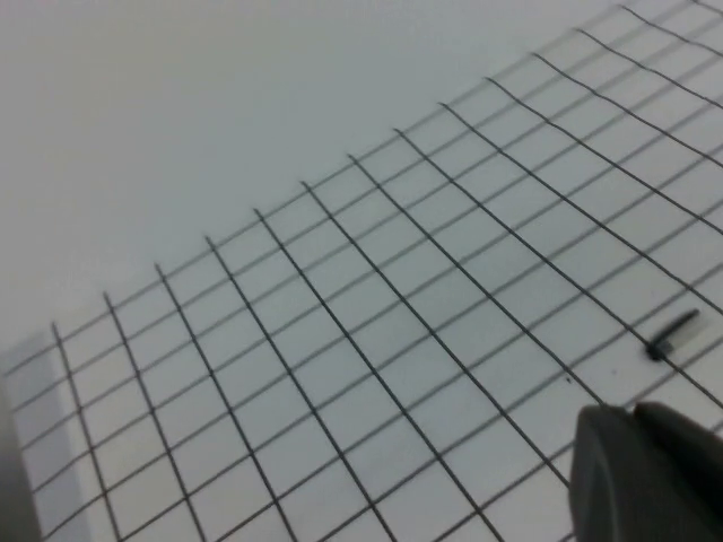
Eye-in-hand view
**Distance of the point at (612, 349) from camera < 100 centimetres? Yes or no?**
yes

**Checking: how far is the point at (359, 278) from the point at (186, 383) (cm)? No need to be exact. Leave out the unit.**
16

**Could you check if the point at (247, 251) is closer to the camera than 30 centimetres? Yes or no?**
no

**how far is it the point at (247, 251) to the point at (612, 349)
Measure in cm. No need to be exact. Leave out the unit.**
31

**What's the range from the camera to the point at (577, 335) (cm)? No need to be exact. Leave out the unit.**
47

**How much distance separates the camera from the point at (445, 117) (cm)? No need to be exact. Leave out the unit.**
63

